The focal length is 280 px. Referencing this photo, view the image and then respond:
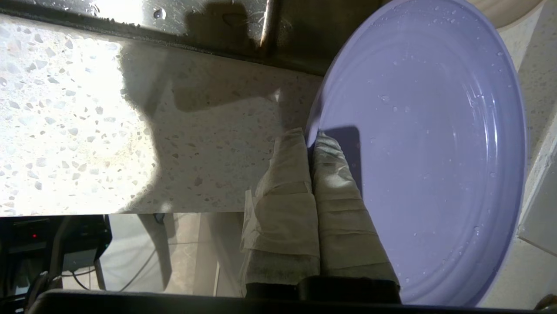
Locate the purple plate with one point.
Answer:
(426,144)

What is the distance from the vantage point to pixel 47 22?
0.437 feet

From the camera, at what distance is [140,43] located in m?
0.149
